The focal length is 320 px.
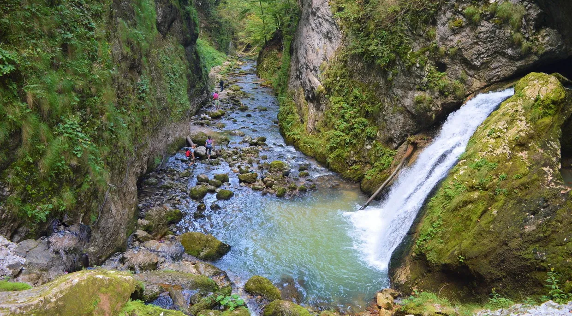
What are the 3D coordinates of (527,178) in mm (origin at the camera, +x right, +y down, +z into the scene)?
(5968, 514, 7887)

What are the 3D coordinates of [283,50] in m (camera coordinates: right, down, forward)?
(-0.24, -9.99, 29.72)

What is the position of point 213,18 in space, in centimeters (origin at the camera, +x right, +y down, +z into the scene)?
(-942, -1806, 4128)

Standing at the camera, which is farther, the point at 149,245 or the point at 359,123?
the point at 359,123

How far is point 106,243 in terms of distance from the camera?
8633 mm

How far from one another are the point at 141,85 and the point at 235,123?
10.8m

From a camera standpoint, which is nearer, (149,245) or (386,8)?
(149,245)

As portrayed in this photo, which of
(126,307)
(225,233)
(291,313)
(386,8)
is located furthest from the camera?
(386,8)

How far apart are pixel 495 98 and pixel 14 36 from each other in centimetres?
1405

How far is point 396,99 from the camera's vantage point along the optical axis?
14.8m

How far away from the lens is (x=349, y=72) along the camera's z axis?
56.3ft

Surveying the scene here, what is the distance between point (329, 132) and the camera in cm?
1728

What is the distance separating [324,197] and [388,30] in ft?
27.5

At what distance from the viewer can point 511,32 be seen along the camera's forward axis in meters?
11.4

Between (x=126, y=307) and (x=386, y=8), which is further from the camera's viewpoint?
(x=386, y=8)

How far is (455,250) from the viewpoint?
8172mm

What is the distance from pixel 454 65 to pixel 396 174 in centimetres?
495

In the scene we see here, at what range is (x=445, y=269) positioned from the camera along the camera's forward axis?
8.30m

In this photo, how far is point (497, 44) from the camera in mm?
11742

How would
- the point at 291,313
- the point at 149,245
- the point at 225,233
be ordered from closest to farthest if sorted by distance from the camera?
the point at 291,313 < the point at 149,245 < the point at 225,233

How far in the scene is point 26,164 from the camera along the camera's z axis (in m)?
6.53

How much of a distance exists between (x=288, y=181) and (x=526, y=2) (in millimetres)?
11375

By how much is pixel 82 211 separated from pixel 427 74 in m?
13.2
